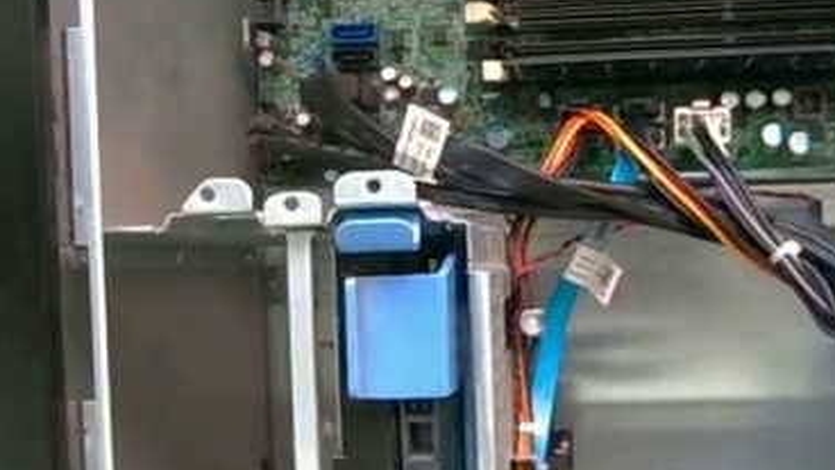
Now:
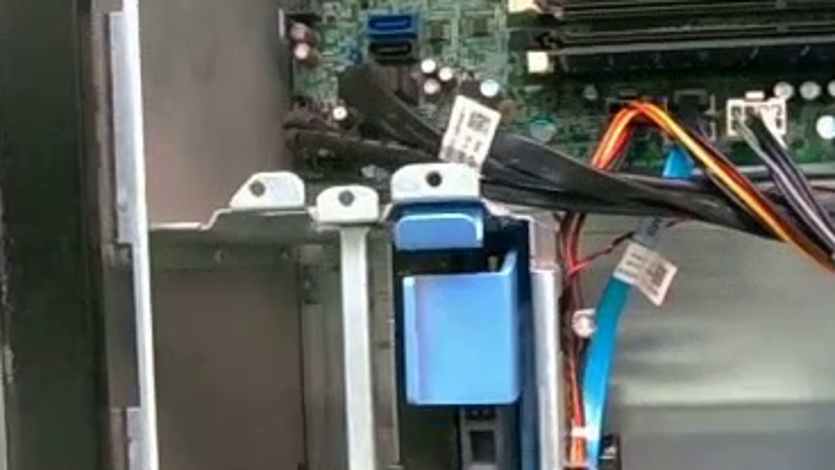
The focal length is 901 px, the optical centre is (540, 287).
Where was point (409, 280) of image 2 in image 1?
[350, 281]
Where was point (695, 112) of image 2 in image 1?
[642, 120]
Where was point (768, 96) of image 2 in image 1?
[714, 105]
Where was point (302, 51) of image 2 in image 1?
[267, 58]
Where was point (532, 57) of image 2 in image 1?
[487, 66]
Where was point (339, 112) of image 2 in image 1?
[302, 118]
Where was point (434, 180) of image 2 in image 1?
[374, 186]
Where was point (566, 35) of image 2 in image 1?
[521, 44]
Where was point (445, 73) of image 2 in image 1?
[405, 81]
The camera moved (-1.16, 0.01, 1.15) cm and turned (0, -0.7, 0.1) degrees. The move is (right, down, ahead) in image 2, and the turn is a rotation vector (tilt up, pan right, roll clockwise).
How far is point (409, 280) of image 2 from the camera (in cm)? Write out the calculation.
Match in image 1: (350, 281)
Lens distortion: small
Without the rotation = (350, 281) rotated by (0, 0.7, -0.1) degrees = (361, 281)
Shift in x = 361 - 409 = -48 px
Pixels from centre = 361 - 540 = -179 px
Depth = (focal length * move right - pixels from centre * move ahead) / shift = (901 * (-1.16) - (-179) * 1.15) / (-48) = (-1045.16 - (-205.85)) / (-48) = -839.31 / (-48) = 17.5 cm
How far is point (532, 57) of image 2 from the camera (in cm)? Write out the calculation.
Match in image 1: (487, 66)
Lens distortion: small
Without the rotation = (487, 66) rotated by (0, 0.7, -0.1) degrees = (498, 66)
Shift in x = 498 - 532 = -34 px
Pixels from centre = 498 - 540 = -42 px
Depth = (focal length * move right - pixels from centre * move ahead) / shift = (901 * (-1.16) - (-42) * 1.15) / (-34) = (-1045.16 - (-48.3)) / (-34) = -996.86 / (-34) = 29.3 cm
